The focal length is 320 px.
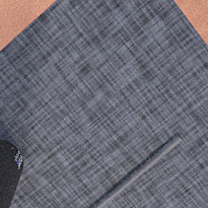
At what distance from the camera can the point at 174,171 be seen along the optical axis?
33.9 cm

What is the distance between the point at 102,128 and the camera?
0.323 meters

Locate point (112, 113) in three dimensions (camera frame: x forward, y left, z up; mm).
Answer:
(322, -8, -9)

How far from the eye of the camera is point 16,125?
31.2 cm

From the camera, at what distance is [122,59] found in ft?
1.035

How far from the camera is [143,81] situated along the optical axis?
32.1 centimetres

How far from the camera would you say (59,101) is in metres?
0.314

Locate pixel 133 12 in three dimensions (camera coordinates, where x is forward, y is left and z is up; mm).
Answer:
(310, -26, 84)

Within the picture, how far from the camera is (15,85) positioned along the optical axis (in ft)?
1.005

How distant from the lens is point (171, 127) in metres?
0.332

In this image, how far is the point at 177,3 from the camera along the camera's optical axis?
1.036ft
